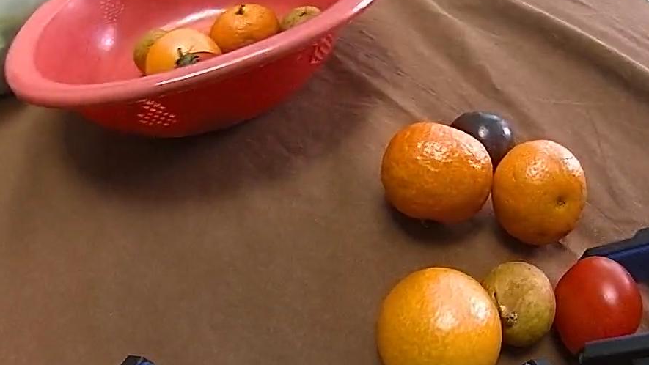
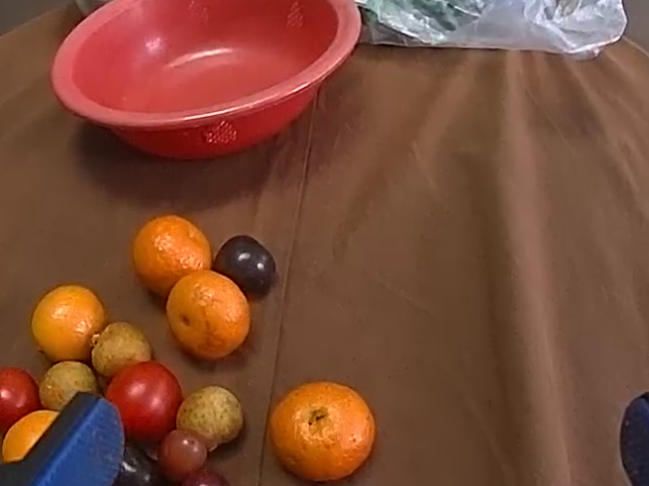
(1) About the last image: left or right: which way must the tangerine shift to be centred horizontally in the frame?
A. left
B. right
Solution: B.
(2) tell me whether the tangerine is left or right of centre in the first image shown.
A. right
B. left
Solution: A.
